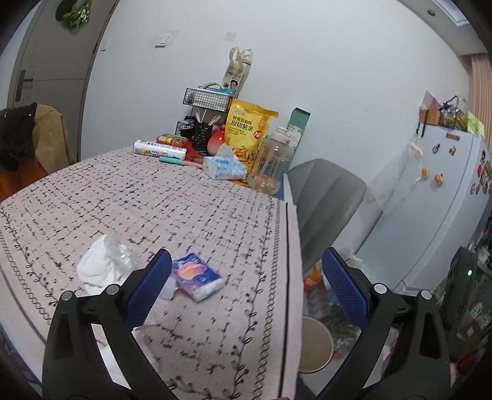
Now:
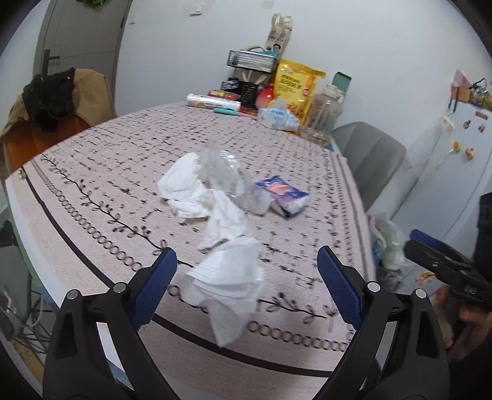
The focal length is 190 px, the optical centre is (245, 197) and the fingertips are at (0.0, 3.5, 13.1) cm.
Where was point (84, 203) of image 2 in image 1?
[28, 273]
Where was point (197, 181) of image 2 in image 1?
[109, 266]
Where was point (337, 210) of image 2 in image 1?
[264, 283]
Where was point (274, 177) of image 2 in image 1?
[190, 255]
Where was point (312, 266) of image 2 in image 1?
[215, 353]
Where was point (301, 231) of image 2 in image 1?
[211, 315]
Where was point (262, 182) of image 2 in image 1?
[176, 262]
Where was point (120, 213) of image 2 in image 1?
[53, 288]
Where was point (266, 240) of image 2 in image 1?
[171, 326]
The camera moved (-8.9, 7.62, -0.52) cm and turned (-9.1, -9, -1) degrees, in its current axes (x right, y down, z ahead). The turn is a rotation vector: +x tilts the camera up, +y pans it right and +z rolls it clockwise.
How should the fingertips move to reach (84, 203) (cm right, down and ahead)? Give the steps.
Same point in image 1: (28, 273)
Lens distortion: too large to triangulate
Estimated depth ≈ 18.1 cm
Right of the camera ≈ -21.1 cm
Down from the camera ≈ 0.8 cm
From the fingertips = (right, down, depth) - fingertips = (-21.1, 0.8, 18.1) - (0.0, 3.5, 13.1) = (-21.1, -2.7, 5.0) cm
Between the fingers? no
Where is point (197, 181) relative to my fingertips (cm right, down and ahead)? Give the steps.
Same point in image 1: (109, 266)
Lens distortion: too large to triangulate
Estimated depth ≈ 23.0 cm
Right of the camera = (x - centre x) * depth / focal length = (197 - 245) * 23.0 / 190 = -5.8 cm
Down from the camera = (y - centre y) * depth / focal length = (181 - 197) * 23.0 / 190 = -1.9 cm
From the fingertips = (right, down, depth) - fingertips = (-5.8, -1.9, 23.0) - (0.0, 3.5, 13.1) = (-5.8, -5.4, 9.9) cm
Between the fingers? no
